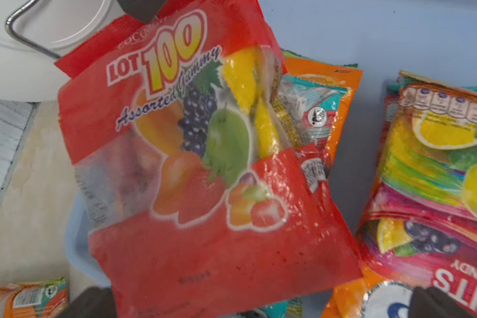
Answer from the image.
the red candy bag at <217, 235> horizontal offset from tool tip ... Left: 0.6 in
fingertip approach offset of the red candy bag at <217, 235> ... 1.5 in
